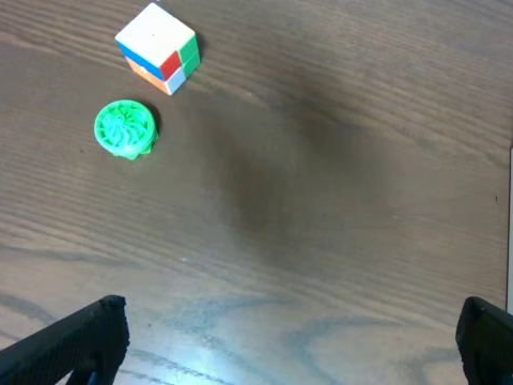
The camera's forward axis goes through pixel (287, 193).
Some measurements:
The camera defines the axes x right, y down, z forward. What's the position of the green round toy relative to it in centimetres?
-14.6, -5.7, 31.0
